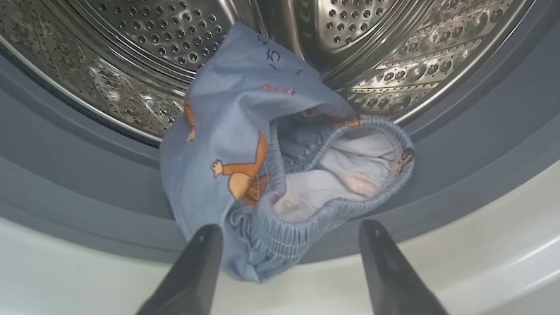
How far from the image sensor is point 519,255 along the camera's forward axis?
191 mm

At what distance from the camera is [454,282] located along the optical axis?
8.01 inches

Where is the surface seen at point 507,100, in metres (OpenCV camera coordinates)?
(0.126, -0.032, 0.187)

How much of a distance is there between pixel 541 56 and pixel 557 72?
19mm

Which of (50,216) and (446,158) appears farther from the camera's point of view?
(446,158)

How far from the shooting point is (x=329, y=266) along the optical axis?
19.0 cm

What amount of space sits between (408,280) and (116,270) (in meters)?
0.15

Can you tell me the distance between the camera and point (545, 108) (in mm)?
164

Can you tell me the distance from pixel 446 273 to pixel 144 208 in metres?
0.18

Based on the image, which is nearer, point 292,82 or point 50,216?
point 50,216

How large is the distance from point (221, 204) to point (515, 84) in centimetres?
17.3

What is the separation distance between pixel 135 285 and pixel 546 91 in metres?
0.23

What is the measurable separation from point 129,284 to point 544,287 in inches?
9.42

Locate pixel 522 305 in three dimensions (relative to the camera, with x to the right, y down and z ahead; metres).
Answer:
(0.152, 0.093, 0.198)

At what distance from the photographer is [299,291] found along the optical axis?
0.20 meters

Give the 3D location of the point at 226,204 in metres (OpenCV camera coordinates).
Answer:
(-0.022, 0.019, 0.141)

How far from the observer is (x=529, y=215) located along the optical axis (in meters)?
0.17

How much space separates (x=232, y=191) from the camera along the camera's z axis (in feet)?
0.47

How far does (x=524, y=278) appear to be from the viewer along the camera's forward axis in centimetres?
19.4

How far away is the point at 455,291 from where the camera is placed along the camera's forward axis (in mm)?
205
